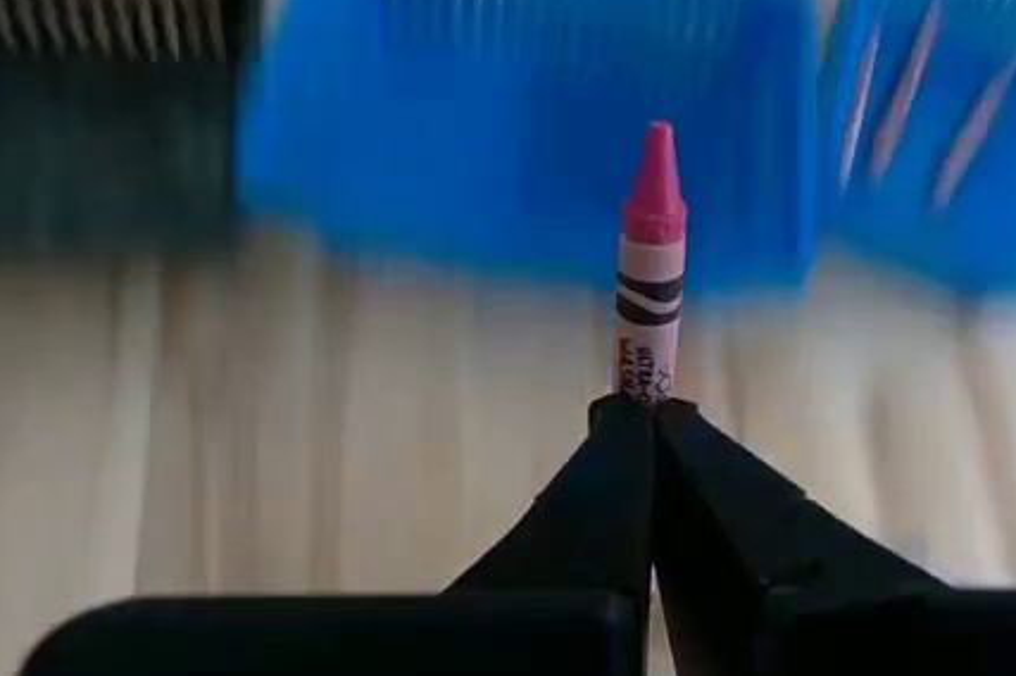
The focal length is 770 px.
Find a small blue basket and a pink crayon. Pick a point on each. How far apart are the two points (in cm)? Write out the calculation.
Small blue basket: at (517, 17), depth ≈ 26.2 cm
Pink crayon: at (650, 274), depth ≈ 9.5 cm
Gap in the image plane ≈ 9.8 cm
Depth gap = 26.2 - 9.5 = 16.7 cm
Distance = √(gap in the image plane² + depth gap²) = √(9.8² + 16.7²) = 19.4 cm
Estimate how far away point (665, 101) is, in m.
0.288
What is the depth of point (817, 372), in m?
0.271
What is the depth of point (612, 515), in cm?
7.1
